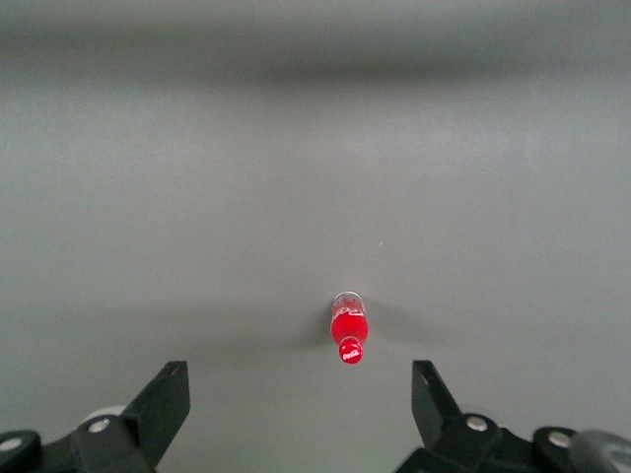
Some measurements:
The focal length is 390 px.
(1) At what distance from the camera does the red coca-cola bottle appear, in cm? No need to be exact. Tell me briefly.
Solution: Depth: 54 cm.
